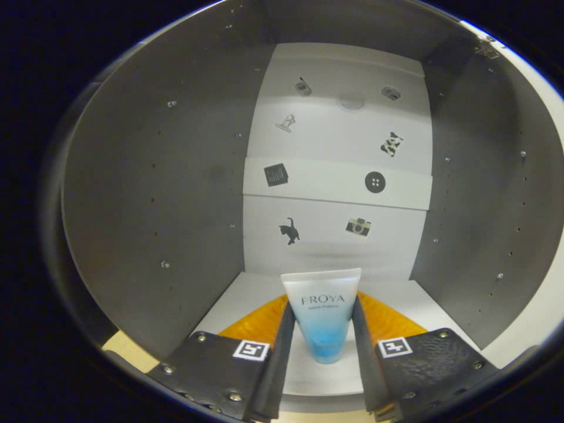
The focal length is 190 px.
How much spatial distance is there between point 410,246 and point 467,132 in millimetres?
260

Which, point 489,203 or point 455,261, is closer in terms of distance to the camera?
point 489,203

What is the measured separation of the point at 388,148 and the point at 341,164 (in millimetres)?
94

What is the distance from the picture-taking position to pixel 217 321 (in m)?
0.20

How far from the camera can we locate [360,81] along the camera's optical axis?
27.7 cm

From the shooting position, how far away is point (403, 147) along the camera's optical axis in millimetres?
280

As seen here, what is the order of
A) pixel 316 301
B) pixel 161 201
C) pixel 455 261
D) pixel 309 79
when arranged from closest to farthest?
pixel 316 301
pixel 161 201
pixel 455 261
pixel 309 79

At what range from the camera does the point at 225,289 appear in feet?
0.91

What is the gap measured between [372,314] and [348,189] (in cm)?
24.9

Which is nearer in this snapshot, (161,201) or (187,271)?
(161,201)

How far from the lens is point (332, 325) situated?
0.11 meters

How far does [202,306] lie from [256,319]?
15.5cm

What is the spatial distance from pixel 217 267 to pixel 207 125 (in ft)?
0.70

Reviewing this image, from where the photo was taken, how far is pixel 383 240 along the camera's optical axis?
11.93 inches

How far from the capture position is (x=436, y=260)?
23.4cm

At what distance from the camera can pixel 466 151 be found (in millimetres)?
170

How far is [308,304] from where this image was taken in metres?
0.11

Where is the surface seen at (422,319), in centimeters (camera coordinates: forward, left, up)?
(17.5, -18.7, -17.9)

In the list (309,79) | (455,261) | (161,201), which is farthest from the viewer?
(309,79)

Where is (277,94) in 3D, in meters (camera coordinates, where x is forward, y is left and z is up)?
(0.308, 0.023, 0.256)

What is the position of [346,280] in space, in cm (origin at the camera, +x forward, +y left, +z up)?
(10.7, -3.9, -4.9)

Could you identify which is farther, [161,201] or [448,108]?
[448,108]

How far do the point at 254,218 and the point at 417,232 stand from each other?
0.995ft
